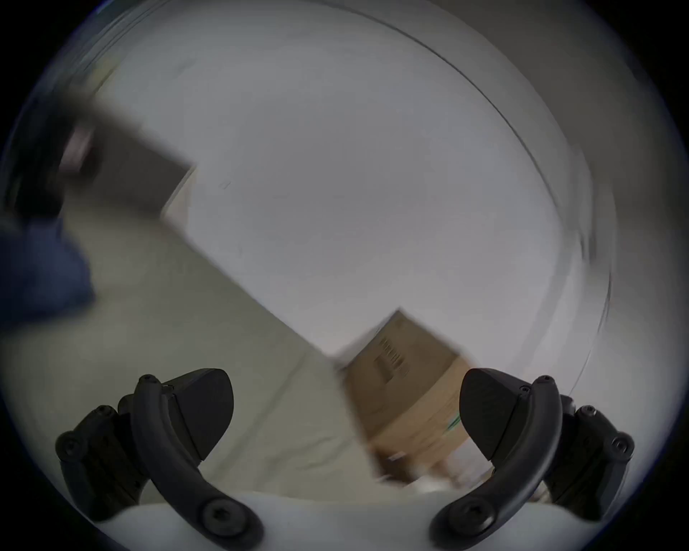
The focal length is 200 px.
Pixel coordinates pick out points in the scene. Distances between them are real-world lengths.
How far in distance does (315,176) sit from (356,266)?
1.821ft

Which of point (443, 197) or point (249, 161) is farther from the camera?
point (443, 197)

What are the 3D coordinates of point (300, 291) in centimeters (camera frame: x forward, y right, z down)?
(108.8, -23.8, 8.2)

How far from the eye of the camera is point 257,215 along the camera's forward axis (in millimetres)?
1014

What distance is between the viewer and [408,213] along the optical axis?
113.1cm

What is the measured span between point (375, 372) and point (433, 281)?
65.6 centimetres

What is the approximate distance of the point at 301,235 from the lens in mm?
1064

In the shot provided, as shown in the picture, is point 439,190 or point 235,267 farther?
point 439,190

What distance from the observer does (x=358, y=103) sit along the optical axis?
1012 mm

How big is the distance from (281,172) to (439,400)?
4.301ft

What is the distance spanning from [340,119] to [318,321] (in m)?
1.23

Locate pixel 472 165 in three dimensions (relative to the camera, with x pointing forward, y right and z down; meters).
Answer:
(1.125, 0.911, -0.787)

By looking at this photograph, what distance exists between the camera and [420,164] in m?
1.10

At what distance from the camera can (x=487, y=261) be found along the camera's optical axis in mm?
1223

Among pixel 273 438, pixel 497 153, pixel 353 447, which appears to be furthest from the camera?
pixel 497 153

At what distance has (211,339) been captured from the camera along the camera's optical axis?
1.645ft

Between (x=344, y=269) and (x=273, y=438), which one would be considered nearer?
(x=273, y=438)

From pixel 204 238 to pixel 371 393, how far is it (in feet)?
3.89

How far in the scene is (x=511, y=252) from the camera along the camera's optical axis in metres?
1.24

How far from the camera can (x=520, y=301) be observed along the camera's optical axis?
1.31 metres

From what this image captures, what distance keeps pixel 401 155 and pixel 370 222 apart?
48.3cm

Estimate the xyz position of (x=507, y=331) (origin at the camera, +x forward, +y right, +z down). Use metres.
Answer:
(1.340, 1.400, 0.477)

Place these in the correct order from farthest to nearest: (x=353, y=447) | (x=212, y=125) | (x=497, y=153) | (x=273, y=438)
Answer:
(x=497, y=153), (x=212, y=125), (x=353, y=447), (x=273, y=438)
